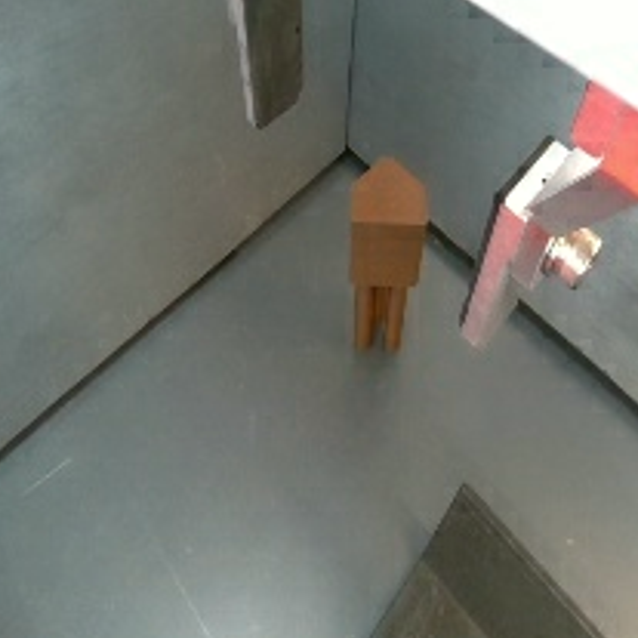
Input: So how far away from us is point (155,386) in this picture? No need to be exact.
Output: 32 cm
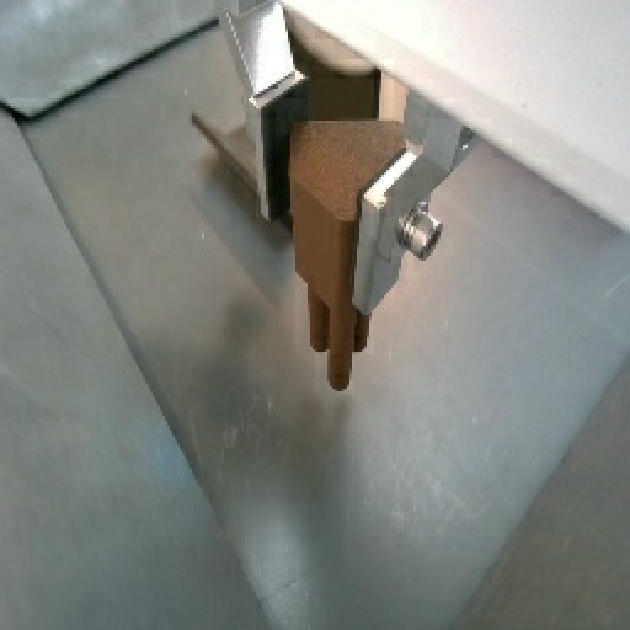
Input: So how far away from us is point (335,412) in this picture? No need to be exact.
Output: 24 cm
